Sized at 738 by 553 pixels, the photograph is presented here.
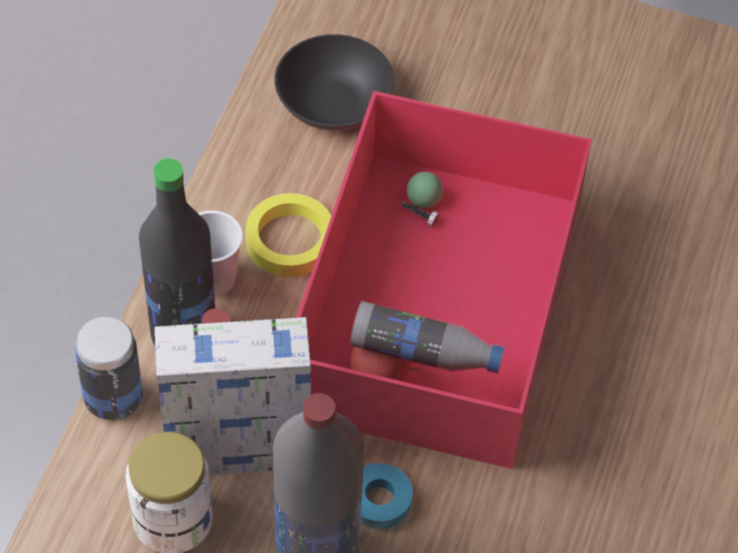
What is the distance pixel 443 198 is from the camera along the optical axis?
2.375 m

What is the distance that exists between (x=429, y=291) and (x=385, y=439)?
7.96 inches

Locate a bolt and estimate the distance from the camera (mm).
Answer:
[423,214], 2346 mm

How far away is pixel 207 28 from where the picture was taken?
366.8 cm

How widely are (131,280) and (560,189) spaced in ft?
3.832

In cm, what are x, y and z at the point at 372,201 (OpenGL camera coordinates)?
(0.5, 8.9, -236.9)

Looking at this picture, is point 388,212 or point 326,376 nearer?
point 326,376

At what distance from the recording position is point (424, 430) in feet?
7.064

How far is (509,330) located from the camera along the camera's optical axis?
2270 millimetres

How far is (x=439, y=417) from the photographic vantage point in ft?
6.960

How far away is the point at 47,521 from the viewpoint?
83.50 inches

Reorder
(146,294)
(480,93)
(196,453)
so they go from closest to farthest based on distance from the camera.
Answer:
1. (196,453)
2. (146,294)
3. (480,93)

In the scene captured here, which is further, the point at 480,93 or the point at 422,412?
the point at 480,93

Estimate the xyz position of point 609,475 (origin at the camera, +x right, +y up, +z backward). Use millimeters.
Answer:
(263, -218, -2170)

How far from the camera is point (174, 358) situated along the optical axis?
199.1cm

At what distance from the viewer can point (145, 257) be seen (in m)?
2.102

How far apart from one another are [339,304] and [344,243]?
0.288 feet

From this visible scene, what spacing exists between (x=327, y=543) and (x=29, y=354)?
1379 millimetres
